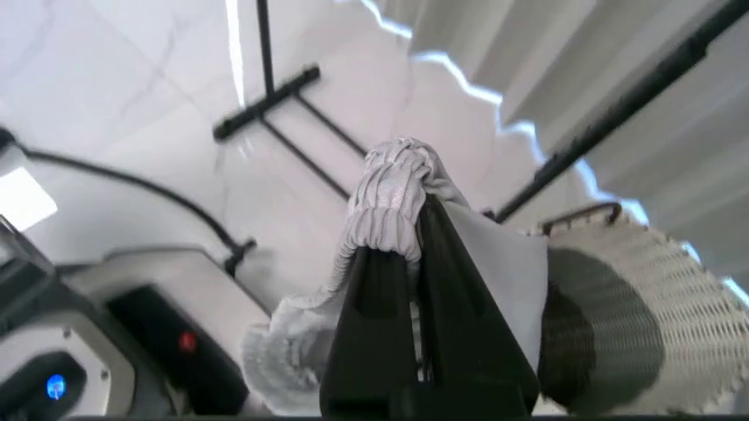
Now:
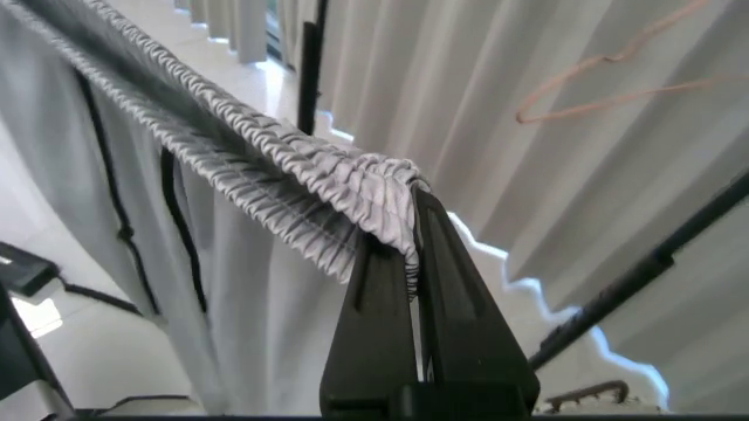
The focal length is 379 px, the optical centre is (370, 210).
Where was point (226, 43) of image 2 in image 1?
out of view
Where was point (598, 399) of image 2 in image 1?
[589, 222]
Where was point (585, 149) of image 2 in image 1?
out of view
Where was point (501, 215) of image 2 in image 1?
[496, 53]
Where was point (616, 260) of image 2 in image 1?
[618, 93]
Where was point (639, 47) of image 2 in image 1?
out of view
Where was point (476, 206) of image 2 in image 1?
[470, 46]
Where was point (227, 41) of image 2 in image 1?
out of view
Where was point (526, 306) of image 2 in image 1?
[518, 152]
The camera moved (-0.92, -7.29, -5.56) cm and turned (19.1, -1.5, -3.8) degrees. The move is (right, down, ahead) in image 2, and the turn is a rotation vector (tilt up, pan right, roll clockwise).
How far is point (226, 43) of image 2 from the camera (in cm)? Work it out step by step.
In image 1: out of view, so can't triangulate
Depth ≈ 211.8 cm
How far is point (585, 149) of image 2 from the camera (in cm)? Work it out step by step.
In image 1: out of view, so can't triangulate
Depth ≈ 102.9 cm
